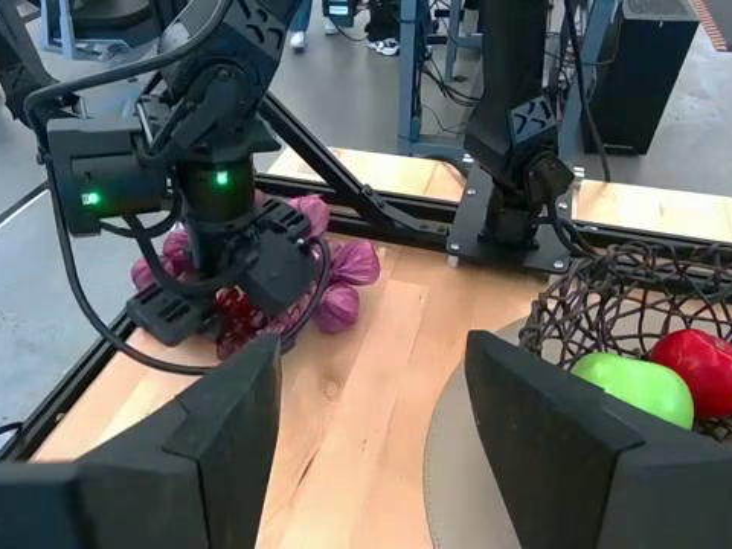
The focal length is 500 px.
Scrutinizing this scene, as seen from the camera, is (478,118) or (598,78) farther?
(598,78)

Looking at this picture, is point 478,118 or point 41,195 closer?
point 478,118

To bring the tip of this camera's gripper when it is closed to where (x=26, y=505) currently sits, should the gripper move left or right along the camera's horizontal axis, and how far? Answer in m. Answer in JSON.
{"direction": "left", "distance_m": 0.026}

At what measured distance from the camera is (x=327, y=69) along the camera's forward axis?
3.000 m

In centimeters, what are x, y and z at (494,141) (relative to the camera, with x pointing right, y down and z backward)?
(12.0, -12.6, -47.3)

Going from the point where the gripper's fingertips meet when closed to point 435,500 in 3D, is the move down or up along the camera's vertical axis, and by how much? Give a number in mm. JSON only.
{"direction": "down", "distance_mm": 151}

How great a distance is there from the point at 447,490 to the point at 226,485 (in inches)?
13.78

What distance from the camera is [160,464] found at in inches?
2.11

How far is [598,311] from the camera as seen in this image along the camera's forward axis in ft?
1.457

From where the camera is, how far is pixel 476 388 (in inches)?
3.99

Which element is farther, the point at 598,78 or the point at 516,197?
the point at 598,78

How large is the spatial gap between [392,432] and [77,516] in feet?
1.314

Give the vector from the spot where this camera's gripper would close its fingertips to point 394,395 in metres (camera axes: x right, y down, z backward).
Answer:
(0.022, 0.089, -0.330)

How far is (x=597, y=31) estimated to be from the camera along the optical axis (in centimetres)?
155.5

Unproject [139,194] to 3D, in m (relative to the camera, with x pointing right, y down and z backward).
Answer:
(-0.154, -0.054, -0.324)

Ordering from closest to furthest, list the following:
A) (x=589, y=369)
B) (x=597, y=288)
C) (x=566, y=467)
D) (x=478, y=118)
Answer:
(x=566, y=467) < (x=589, y=369) < (x=597, y=288) < (x=478, y=118)

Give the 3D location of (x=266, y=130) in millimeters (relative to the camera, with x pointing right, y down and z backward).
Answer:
(-76, -108, -366)

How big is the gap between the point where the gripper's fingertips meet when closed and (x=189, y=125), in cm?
26.7

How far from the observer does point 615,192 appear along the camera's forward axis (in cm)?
63.6

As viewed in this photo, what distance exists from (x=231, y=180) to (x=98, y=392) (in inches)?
9.87

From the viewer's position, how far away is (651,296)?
1.666 feet

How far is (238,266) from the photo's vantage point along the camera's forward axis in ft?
1.273

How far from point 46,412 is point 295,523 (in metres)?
0.255

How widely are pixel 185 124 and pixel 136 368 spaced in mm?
263

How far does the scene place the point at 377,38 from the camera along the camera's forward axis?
3.119 meters

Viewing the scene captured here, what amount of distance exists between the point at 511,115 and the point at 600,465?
444mm

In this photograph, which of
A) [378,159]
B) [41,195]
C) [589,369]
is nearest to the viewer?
[589,369]
